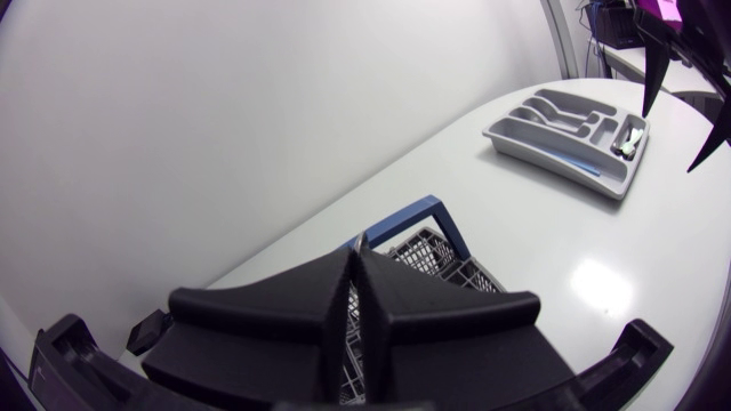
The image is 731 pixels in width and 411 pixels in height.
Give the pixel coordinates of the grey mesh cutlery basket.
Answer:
(443, 257)

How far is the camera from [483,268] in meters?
0.222

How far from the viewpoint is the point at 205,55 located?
511mm

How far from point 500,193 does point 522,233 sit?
0.113 m

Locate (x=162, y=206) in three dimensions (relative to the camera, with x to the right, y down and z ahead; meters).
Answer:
(-0.554, 0.057, 0.597)

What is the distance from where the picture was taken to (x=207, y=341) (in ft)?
0.115

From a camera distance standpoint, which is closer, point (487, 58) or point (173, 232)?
point (173, 232)

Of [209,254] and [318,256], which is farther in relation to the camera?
[209,254]

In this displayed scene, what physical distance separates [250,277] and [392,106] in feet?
2.050

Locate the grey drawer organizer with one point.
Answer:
(537, 144)

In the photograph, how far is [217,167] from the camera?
2.035 ft

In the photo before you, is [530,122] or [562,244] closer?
[562,244]

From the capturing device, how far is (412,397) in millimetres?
27

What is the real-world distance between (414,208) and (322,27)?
58.5 centimetres

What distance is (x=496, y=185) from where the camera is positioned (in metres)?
0.465

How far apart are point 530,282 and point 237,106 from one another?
0.707 meters

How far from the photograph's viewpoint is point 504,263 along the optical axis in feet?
1.084

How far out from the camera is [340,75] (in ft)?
2.107

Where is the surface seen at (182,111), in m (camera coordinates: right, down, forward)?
(-0.443, -0.193, 0.539)
